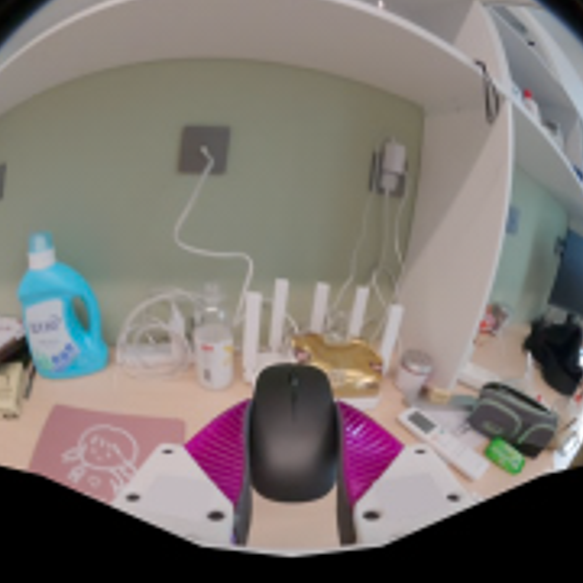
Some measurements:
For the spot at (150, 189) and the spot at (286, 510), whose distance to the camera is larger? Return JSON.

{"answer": "spot at (150, 189)"}

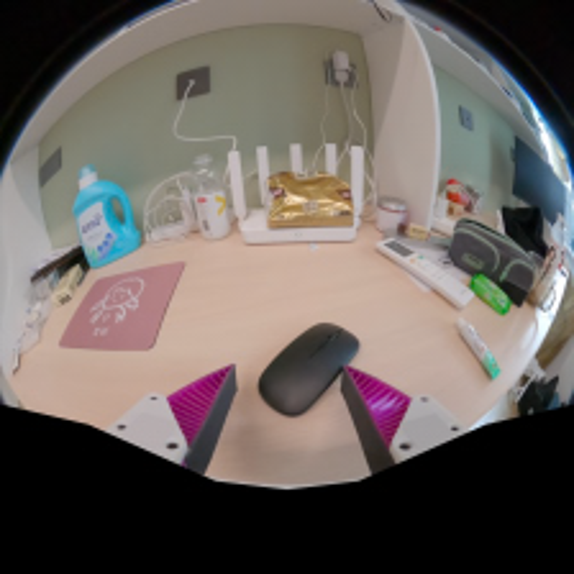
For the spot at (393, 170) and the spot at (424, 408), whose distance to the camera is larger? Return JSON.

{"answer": "spot at (393, 170)"}

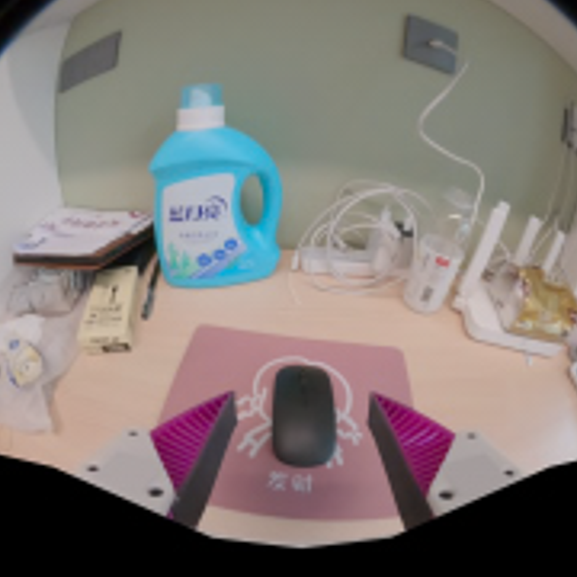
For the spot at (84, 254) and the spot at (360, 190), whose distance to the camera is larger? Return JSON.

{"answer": "spot at (360, 190)"}

